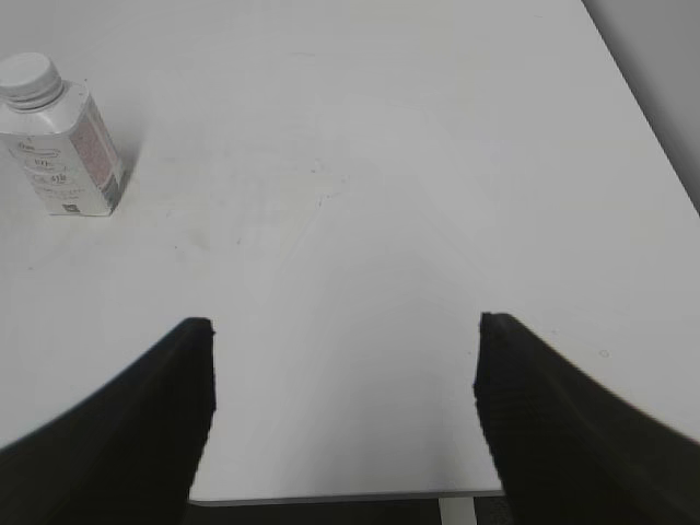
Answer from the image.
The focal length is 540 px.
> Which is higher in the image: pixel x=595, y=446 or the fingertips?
The fingertips.
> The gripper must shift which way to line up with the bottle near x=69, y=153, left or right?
Left.
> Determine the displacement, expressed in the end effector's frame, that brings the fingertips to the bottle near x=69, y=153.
Left by 7.7 inches, down by 1.2 inches, forward by 11.4 inches.
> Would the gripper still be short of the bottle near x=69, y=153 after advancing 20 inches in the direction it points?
No.
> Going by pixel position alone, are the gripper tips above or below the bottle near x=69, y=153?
Below.
